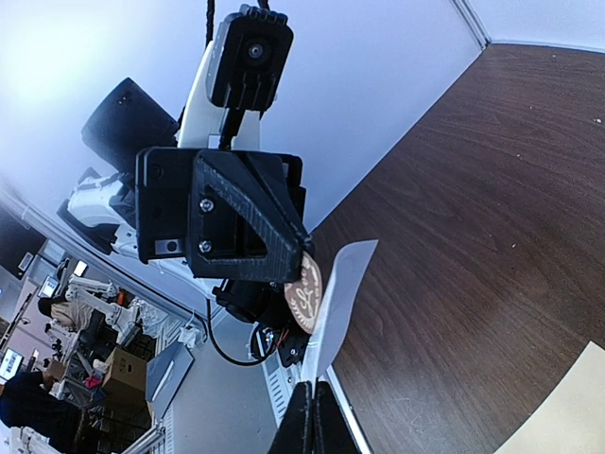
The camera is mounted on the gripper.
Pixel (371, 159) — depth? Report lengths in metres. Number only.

0.700

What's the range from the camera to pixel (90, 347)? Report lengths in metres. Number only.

2.765

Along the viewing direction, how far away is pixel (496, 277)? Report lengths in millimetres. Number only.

332

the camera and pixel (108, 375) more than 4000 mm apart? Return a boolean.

False

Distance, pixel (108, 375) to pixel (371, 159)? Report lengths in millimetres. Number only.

2863

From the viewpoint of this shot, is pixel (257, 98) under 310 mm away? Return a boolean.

True

